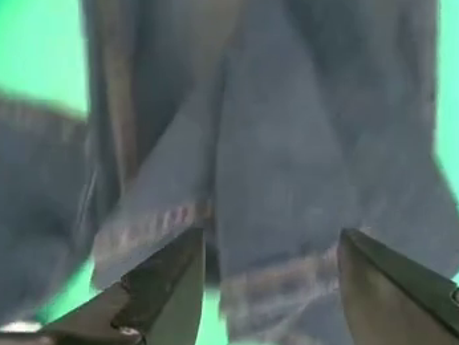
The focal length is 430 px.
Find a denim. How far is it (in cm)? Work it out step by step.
Pixel: (262, 36)
Edge pixels: (112, 158), (433, 142)
Apparent size = sqrt((433 - 112)**2 + (158 - 142)**2) = 321 px
Real size ~ 19.8 cm
Distance = focal length * real size / apparent size = 430 * 19.8 / 321 = 26.5 cm
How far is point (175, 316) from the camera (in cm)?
7.6
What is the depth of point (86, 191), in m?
0.28
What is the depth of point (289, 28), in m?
0.26
